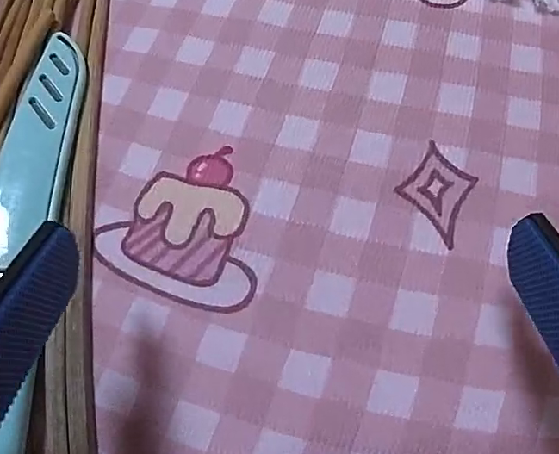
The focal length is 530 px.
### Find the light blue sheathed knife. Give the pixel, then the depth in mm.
<34, 146>, 163 millimeters

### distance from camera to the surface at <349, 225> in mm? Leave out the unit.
156

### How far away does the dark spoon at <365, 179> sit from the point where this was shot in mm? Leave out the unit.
No dark spoon in this image

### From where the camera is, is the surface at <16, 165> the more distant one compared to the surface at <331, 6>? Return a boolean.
False

